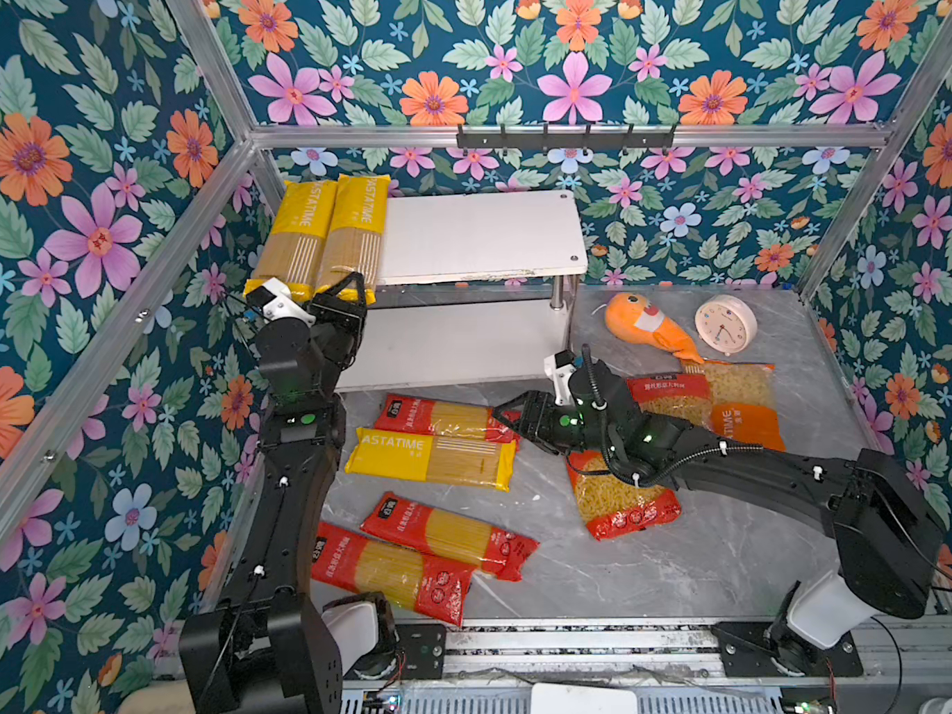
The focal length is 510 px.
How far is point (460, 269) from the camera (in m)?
0.784
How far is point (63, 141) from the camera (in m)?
0.608
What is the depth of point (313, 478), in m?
0.532
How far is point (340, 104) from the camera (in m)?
0.917
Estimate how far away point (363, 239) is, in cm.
78.2
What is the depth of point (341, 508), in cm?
90.2
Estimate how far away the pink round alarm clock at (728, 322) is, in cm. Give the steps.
Opposite edges: (706, 300), (749, 344)
Physical size ~ 12.4 cm
Size in the image = sqrt((749 - 706)**2 + (344 - 300)**2) = 62 px
Depth = focal length * physical size / size in the image = 510 * 12.4 / 62 = 102.0 cm
